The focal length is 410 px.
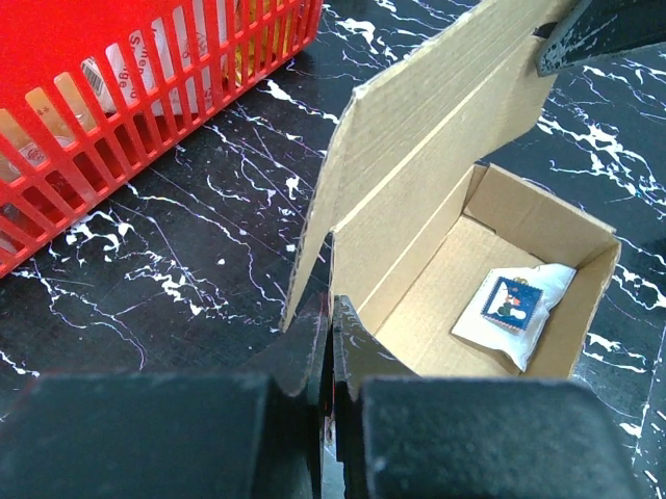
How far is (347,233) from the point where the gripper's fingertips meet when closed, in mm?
33

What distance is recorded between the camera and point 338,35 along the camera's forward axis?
39.9cm

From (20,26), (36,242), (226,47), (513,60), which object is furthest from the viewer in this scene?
(226,47)

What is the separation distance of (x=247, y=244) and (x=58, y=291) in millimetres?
123

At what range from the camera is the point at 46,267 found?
0.866 feet

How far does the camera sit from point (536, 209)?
0.901ft

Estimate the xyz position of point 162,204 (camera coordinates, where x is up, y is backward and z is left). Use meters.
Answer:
(0.036, -0.294, 0.125)

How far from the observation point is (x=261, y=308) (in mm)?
267

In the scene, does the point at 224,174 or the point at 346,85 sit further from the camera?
the point at 346,85

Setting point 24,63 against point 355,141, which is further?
point 24,63

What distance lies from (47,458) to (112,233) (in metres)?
0.28

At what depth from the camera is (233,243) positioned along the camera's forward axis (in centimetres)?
28.6

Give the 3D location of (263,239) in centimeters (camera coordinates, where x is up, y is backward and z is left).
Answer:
(1.0, -29.0, 5.0)

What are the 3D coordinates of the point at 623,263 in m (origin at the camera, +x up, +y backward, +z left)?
(-0.008, -0.313, -0.226)

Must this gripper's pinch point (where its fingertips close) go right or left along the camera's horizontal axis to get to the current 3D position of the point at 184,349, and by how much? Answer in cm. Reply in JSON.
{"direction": "left", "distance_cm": 9.1}

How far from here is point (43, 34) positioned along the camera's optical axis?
17.4cm

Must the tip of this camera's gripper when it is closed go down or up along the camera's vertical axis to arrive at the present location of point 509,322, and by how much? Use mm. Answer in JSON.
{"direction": "down", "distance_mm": 26}

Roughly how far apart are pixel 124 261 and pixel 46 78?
122 millimetres

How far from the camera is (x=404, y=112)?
121 millimetres

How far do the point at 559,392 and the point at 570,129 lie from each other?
1.363ft

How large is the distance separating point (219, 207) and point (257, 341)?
0.10m

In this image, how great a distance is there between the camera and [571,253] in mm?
277

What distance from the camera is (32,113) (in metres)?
0.20

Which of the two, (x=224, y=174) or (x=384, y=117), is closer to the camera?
(x=384, y=117)

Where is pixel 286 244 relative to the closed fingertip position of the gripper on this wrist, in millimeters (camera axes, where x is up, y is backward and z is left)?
(25, -141, 32)

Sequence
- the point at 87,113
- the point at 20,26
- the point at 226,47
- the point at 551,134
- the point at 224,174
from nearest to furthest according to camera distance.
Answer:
the point at 20,26 → the point at 87,113 → the point at 226,47 → the point at 224,174 → the point at 551,134

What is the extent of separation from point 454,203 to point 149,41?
20.9cm
